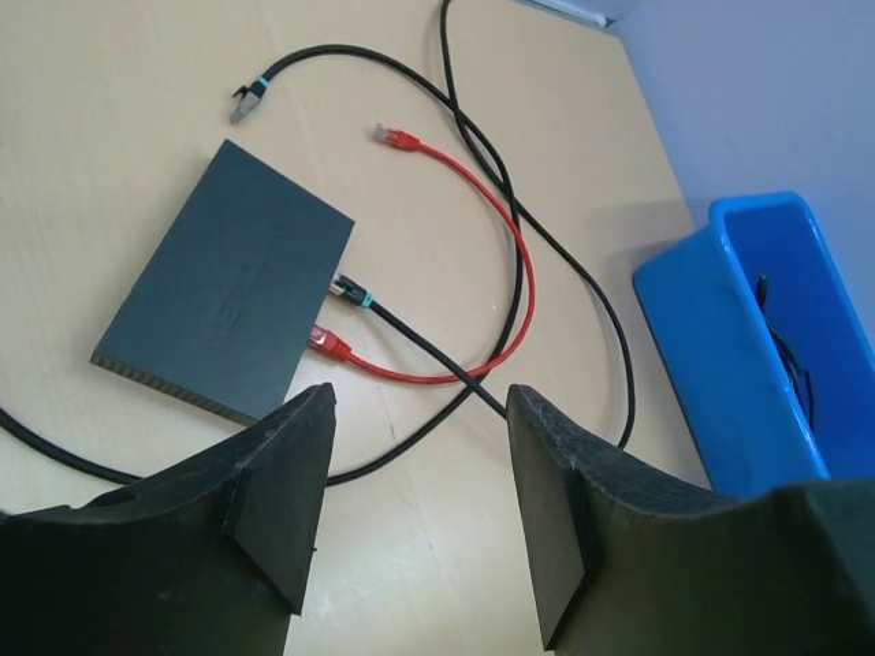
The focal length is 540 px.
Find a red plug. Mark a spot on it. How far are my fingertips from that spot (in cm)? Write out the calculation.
Where the fingertips would meet: at (420, 394), depth ≈ 14.9 cm
Red plug: at (399, 140), depth ≈ 45.2 cm
Ahead = object depth - fingertip depth = 45.2 - 14.9 = 30.3 cm
Right of the fingertips ≈ -2.9 cm
Down from the fingertips ≈ -18.2 cm
Straight-line distance = √(ahead² + right² + down²) = √(30.3² + (-2.9)² + (-18.2)²) = 35.5 cm
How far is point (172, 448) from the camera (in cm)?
29.3
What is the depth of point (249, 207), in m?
0.334
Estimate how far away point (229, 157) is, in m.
0.335
